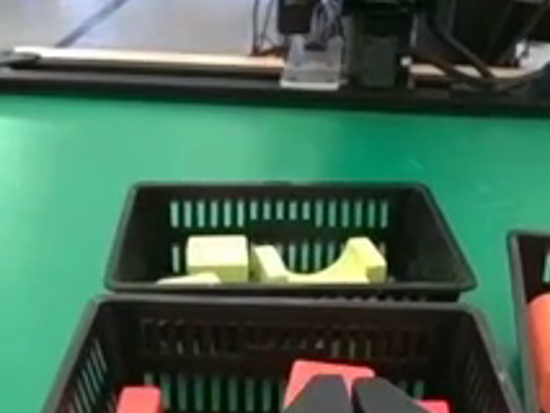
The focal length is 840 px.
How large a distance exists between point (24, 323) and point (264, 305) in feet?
0.483

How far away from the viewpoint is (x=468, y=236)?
0.507 m

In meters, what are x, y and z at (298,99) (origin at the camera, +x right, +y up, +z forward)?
(0.020, 0.090, 0.729)

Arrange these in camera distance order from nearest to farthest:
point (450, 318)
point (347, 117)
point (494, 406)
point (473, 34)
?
point (494, 406) < point (450, 318) < point (347, 117) < point (473, 34)

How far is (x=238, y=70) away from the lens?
788 mm

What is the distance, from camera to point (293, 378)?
0.324 metres

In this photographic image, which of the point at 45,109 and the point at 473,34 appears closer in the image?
the point at 45,109

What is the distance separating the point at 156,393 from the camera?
307 mm

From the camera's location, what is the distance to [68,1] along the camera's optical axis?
16.349ft

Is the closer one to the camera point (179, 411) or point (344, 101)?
point (179, 411)

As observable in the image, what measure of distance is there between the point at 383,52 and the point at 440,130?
9.0 cm

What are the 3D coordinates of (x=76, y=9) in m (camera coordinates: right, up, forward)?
(-1.127, 1.109, 4.838)

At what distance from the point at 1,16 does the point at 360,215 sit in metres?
4.596

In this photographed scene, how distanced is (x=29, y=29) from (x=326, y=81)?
13.087 feet

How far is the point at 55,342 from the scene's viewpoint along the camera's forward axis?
0.395 meters

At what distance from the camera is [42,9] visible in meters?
4.844

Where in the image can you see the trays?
[277,388]

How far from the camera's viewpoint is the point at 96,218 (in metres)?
0.521
